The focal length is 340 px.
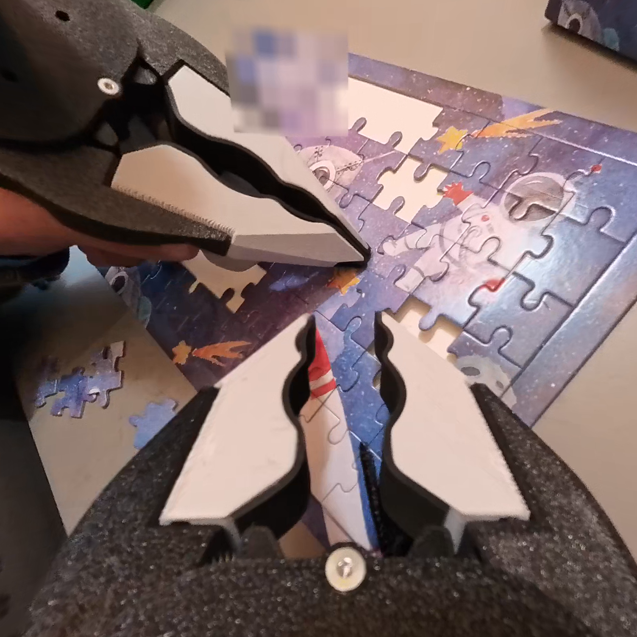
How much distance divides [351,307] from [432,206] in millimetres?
63

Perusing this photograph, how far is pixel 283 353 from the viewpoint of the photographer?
10.8cm

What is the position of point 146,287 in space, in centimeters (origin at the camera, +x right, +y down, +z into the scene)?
(-11.3, -1.8, 24.5)

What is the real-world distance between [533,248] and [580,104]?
7.2 cm

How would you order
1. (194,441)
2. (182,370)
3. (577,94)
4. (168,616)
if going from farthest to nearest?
(182,370) → (577,94) → (194,441) → (168,616)

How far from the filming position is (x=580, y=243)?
13.2 centimetres

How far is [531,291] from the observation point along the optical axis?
0.442 feet

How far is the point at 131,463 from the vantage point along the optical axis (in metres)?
0.074

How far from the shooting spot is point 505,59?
0.178 metres

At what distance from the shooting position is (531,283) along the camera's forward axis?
136mm

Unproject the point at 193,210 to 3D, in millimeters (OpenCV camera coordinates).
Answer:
(-44, -38, 134)

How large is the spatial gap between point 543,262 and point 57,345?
313 millimetres

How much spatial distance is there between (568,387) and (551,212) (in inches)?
2.96

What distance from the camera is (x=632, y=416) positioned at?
0.105 meters

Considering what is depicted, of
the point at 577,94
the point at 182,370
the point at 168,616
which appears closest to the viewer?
the point at 168,616

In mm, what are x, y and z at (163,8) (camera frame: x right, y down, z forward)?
(-139, -284, 364)

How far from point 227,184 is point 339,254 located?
0.054 meters

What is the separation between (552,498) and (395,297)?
4.42 inches

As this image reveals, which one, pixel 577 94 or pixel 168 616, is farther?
pixel 577 94

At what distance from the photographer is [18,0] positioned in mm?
127

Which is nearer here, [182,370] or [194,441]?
[194,441]

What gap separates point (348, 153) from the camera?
20.4 cm
